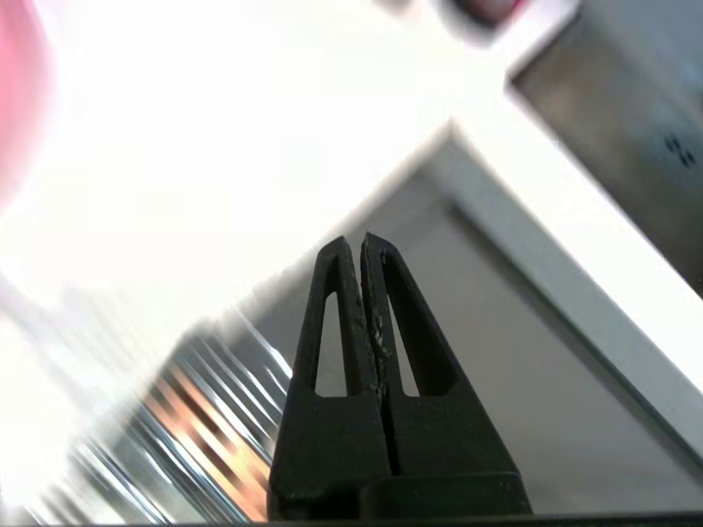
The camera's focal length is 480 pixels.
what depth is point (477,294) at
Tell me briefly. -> 44.3 centimetres, roughly.
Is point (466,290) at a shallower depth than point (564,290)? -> no
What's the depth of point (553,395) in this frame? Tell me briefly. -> 46.7 centimetres, roughly.
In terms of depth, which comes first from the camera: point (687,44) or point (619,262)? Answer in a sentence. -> Point (619,262) is closer.
